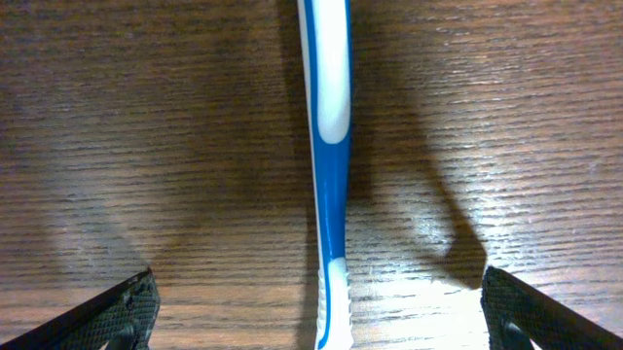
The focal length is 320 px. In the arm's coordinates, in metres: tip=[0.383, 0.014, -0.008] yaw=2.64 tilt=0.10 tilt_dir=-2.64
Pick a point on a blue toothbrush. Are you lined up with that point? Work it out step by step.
Blue toothbrush: pixel (330, 146)
Going straight down, the gripper lands at: (307, 281)
Gap right in the picture ≈ 0.005 m
Gap up in the picture ≈ 0.046 m
Picture right, in the arm's axes = (cos(yaw), sin(yaw)) = (cos(2.64), sin(2.64)) = (-0.877, 0.481)
Picture up, in the arm's axes = (-sin(yaw), cos(yaw)) = (-0.481, -0.877)
Move = gap right · picture right + gap up · picture up = 0.005 · (-0.877, 0.481) + 0.046 · (-0.481, -0.877) = (-0.027, -0.038) m
Goal = tip + move = (0.383, 0.014) + (-0.027, -0.038) = (0.356, -0.024) m
Length of the move = √((-0.027)² + (-0.038)²) = 0.047 m
Lined up (within 0.02 m)? 0.047 ≥ 0.02, so no
